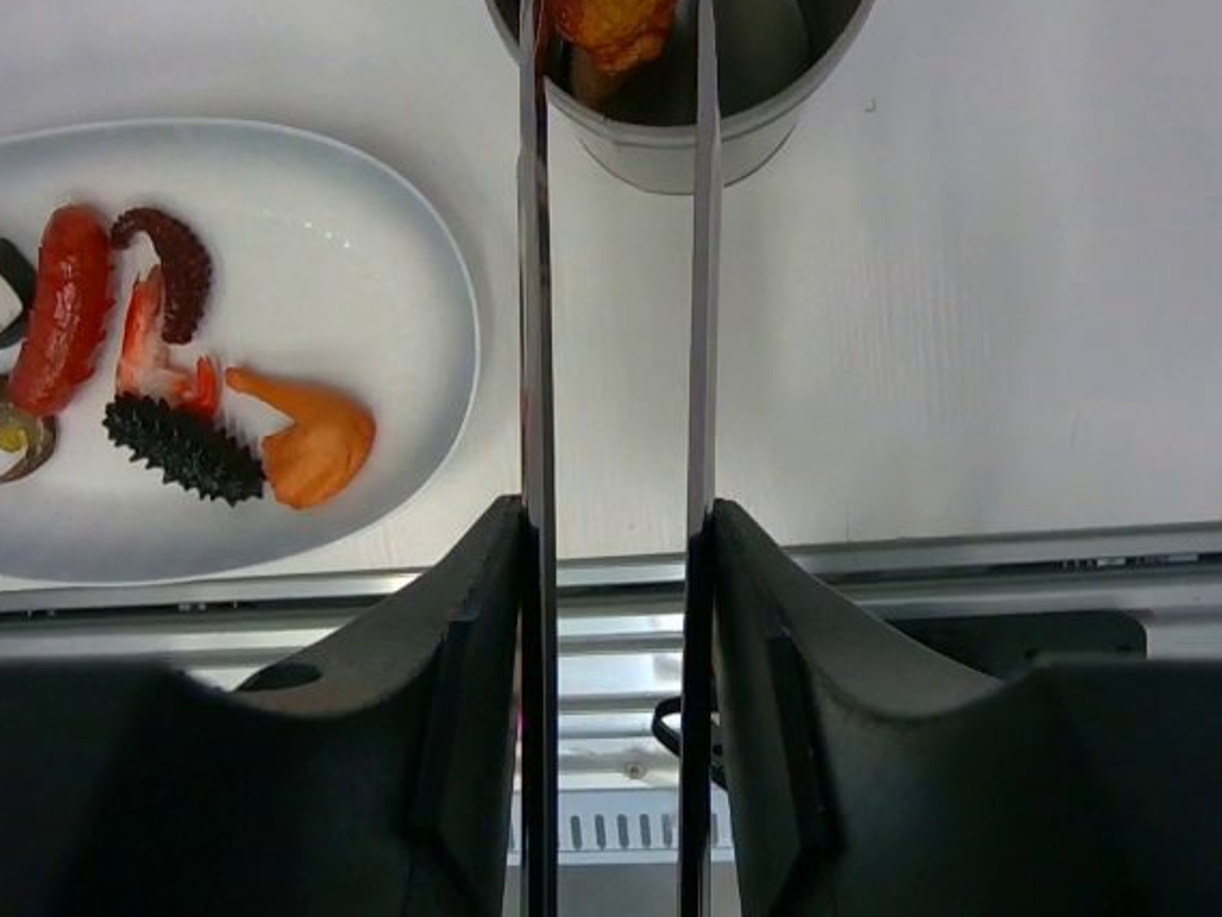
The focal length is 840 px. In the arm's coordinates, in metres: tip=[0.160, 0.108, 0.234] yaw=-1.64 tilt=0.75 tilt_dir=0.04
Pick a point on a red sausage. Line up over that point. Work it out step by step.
Red sausage: at (54, 364)
Spot straight below the gripper: (679, 388)
Error right in the image ≈ -0.268 m
Error up in the image ≈ 0.016 m
Image right, in the arm's axes = (cos(yaw), sin(yaw)) = (cos(-1.64), sin(-1.64)) = (-0.069, -0.998)
Image up, in the arm's axes = (-sin(yaw), cos(yaw)) = (0.998, -0.069)
Move = error right × image right + error up × image up = -0.268 × (-0.069, -0.998) + 0.016 × (0.998, -0.069) = (0.034, 0.266) m
Goal = tip + move = (0.160, 0.108) + (0.034, 0.266) = (0.194, 0.374) m
Distance to move = √(0.034² + 0.266²) = 0.268 m
Lined up already (within 0.02 m)? 0.268 ≥ 0.02, so no
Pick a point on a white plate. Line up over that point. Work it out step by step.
White plate: at (342, 278)
Spot straight below the gripper: (679, 388)
Error right in the image ≈ -0.147 m
Error up in the image ≈ 0.051 m
Image right, in the arm's axes = (cos(yaw), sin(yaw)) = (cos(-1.64), sin(-1.64)) = (-0.069, -0.998)
Image up, in the arm's axes = (-sin(yaw), cos(yaw)) = (0.998, -0.069)
Move = error right × image right + error up × image up = -0.147 × (-0.069, -0.998) + 0.051 × (0.998, -0.069) = (0.061, 0.143) m
Goal = tip + move = (0.160, 0.108) + (0.061, 0.143) = (0.221, 0.251) m
Distance to move = √(0.061² + 0.143²) = 0.155 m
Lined up already (within 0.02 m)? 0.155 ≥ 0.02, so no
